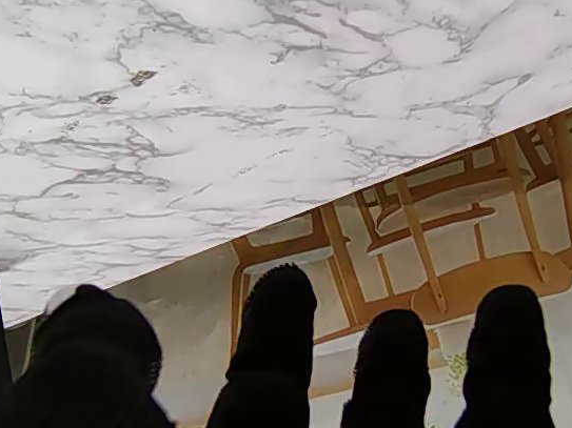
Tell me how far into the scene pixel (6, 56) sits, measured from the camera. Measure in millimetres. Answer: 250 mm
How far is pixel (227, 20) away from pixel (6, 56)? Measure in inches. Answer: 3.4 in
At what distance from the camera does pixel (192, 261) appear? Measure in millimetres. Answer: 784 mm
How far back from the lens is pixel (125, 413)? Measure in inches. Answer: 2.6 in
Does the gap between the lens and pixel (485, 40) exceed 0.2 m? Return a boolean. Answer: True
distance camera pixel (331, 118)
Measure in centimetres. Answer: 36.5 cm
